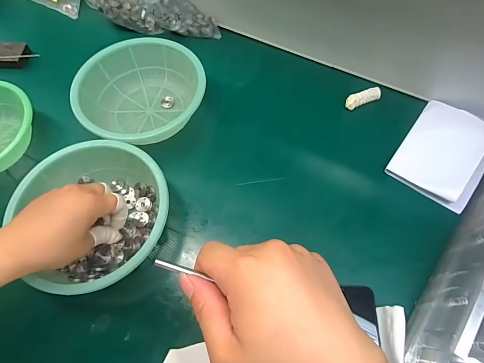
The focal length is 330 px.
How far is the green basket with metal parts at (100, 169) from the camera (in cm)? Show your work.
Edge pixels: (3, 218), (167, 218)
Actual span ≈ 20.6 cm
Span in the image = 167 - 3 = 164 px
Distance from the camera = focal length · actual span / span in the image = 330 · 20.6 / 164 = 41.5 cm
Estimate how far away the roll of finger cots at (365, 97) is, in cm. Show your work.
Edge pixels: (344, 105), (380, 90)
Actual span ≈ 6.2 cm
Span in the image = √((380 - 344)² + (105 - 90)²) = 39 px
Distance from the camera = focal length · actual span / span in the image = 330 · 6.2 / 39 = 52.5 cm
